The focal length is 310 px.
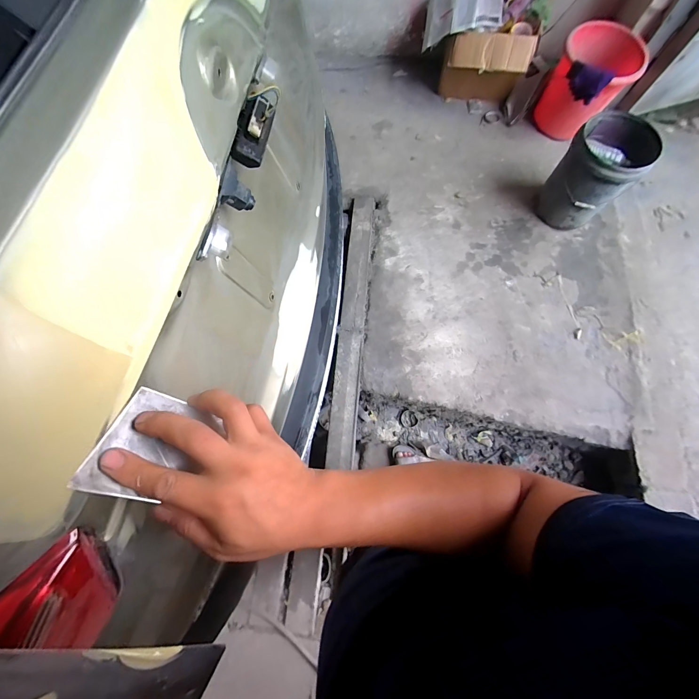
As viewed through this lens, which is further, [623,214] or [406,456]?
[623,214]

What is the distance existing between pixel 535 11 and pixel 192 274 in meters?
2.148

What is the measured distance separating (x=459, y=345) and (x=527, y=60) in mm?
1399

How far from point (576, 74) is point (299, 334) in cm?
187.4

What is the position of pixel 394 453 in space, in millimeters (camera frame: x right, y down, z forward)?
(185, 429, 1289)

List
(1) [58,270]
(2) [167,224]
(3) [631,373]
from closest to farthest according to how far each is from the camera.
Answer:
(1) [58,270], (2) [167,224], (3) [631,373]

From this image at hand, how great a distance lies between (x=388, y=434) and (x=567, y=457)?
2.971 feet

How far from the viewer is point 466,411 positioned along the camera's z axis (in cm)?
140.8

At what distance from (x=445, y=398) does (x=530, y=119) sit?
1.756 metres

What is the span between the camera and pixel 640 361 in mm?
1508

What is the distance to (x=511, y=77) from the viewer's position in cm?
174.5

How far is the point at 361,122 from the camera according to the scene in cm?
184.6

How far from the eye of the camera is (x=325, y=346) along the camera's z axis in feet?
2.499

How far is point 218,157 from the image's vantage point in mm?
301

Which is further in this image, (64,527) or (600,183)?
(600,183)

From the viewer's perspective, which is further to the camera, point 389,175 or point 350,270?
point 389,175

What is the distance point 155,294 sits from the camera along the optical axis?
23.8cm

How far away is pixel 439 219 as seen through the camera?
1670 millimetres

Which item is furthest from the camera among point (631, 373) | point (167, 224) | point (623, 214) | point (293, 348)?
point (623, 214)

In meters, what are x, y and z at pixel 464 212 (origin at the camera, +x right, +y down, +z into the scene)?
(0.605, -0.724, 1.653)

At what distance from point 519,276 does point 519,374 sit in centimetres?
50.6

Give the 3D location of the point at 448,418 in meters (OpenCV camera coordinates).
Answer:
(0.481, 0.337, 1.528)

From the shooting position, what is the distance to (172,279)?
253 mm
